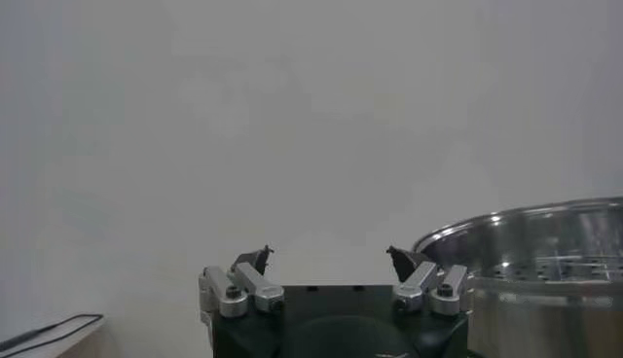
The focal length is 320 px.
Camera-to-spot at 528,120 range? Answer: 65.5 centimeters
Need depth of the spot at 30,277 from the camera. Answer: 57.2 centimeters
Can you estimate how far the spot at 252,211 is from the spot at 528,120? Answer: 58.9 centimeters
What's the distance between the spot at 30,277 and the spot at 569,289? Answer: 77.5 centimeters
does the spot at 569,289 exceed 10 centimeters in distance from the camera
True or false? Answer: True
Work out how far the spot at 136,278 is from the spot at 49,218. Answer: 18.2 centimeters
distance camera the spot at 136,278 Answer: 59.3 centimeters
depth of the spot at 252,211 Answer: 59.9 centimeters
